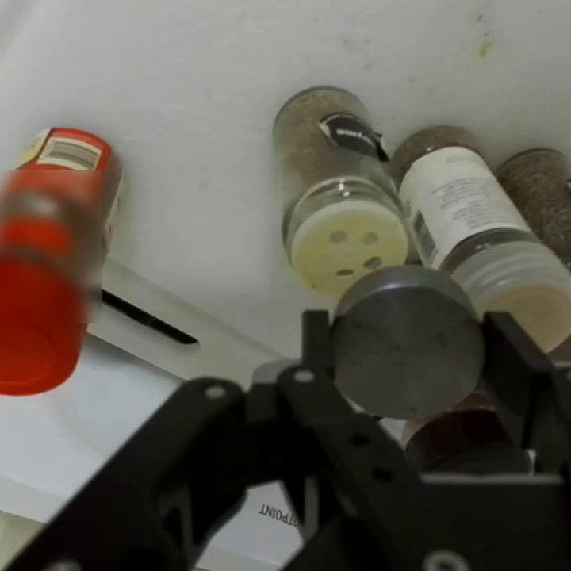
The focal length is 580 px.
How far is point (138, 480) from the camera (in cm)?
9.2
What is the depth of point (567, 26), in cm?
23.4
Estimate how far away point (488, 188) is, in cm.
21.9
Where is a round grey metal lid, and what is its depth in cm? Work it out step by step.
Pixel: (408, 338)
Endpoints: (403, 265), (413, 418)
Size in the image = √((413 − 403)² + (418 − 265)²) = 153 px
Real size ≈ 4.4 cm
Depth = focal length × real size ÷ size in the image = 580 × 4.4 ÷ 153 = 16.7 cm
